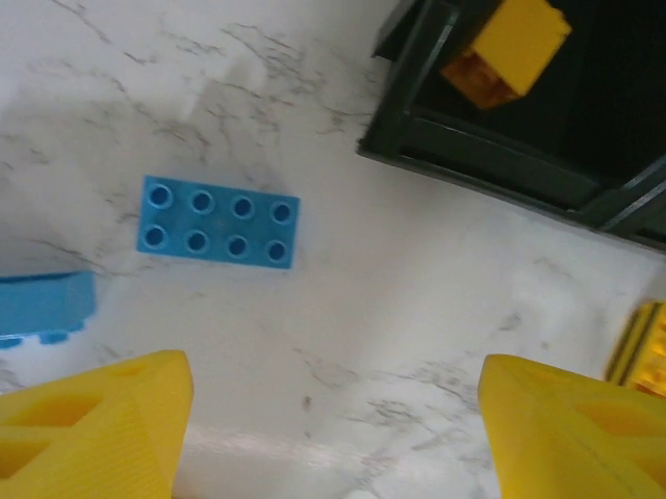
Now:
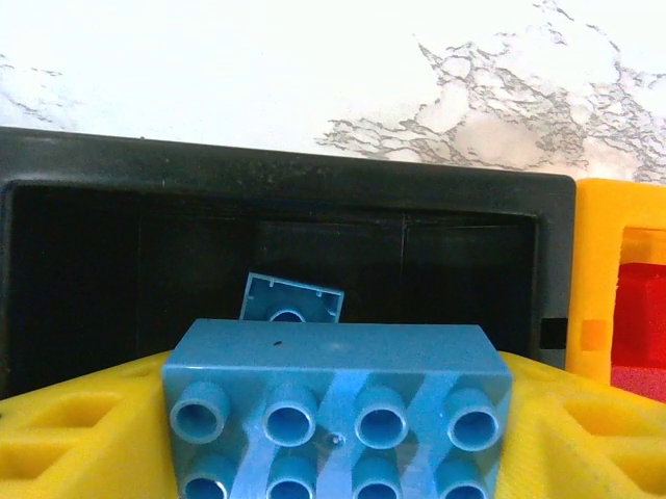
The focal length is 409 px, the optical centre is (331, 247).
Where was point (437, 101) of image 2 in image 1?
out of view
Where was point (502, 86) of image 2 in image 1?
out of view
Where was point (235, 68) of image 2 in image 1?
out of view
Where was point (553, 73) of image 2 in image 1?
out of view
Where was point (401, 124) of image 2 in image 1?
out of view
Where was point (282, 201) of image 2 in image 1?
out of view
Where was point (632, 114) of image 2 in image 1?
out of view
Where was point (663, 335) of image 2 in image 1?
out of view
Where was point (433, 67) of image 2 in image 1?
out of view
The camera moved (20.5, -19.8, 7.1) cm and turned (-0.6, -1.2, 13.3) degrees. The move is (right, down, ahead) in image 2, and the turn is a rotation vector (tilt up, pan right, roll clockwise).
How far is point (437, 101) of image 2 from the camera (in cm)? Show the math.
Match in image 1: out of view, so can't triangulate
Estimated depth: about 16.6 cm
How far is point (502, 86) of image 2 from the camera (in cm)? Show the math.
Match in image 1: out of view, so can't triangulate
Estimated depth: about 17.1 cm
